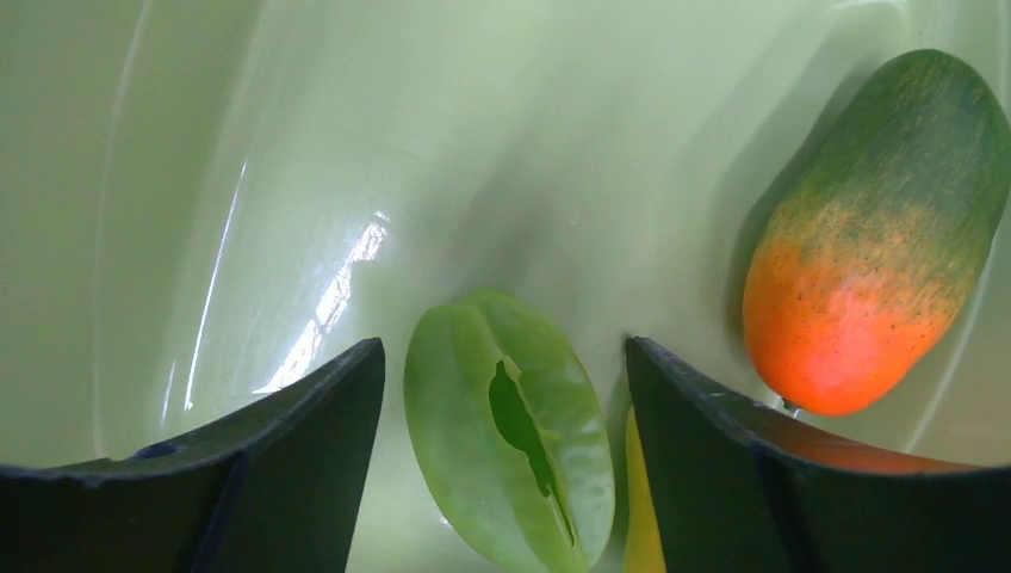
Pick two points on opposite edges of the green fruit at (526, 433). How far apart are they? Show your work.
Actual span ~ 5.3 cm
Edges: (422, 471), (598, 407)
Span in the image = sqrt((598 - 422)**2 + (471 - 407)**2) = 187 px
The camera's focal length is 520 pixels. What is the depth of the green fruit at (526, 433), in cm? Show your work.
Distance from the camera = focal length * actual span / span in the image = 520 * 5.3 / 187 = 14.7 cm
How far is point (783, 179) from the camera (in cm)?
19.7
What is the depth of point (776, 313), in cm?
16.3
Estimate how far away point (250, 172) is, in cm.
16.8
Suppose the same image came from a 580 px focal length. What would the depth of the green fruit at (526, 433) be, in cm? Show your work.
Distance from the camera = focal length * actual span / span in the image = 580 * 5.3 / 187 = 16.4 cm
